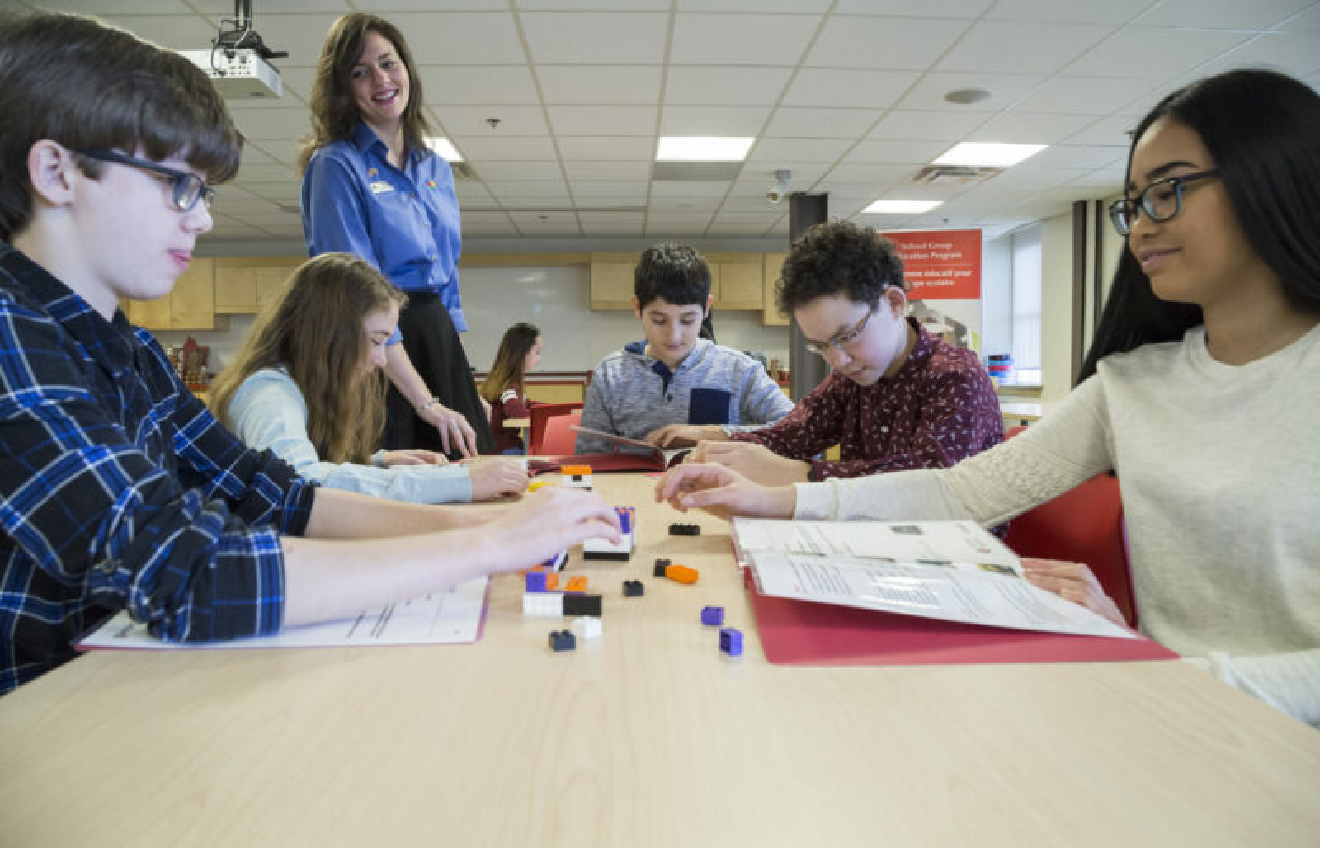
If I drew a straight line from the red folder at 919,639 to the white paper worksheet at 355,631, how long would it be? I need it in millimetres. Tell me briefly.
They're about 389 millimetres apart.
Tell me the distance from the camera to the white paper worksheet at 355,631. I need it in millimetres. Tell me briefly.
Estimated at 629 millimetres.
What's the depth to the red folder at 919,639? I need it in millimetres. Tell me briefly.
It's about 618 millimetres away.
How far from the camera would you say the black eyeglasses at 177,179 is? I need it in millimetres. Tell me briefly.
Estimated at 692 millimetres.
